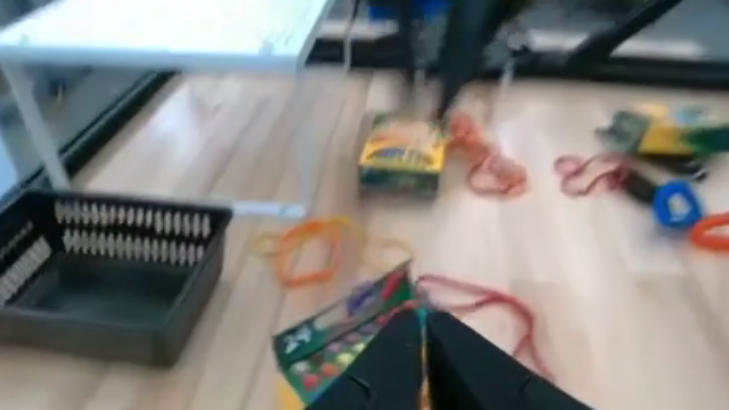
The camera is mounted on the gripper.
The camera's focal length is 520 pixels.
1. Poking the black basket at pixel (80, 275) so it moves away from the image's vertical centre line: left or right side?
right
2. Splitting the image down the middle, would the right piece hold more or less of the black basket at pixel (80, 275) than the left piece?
less
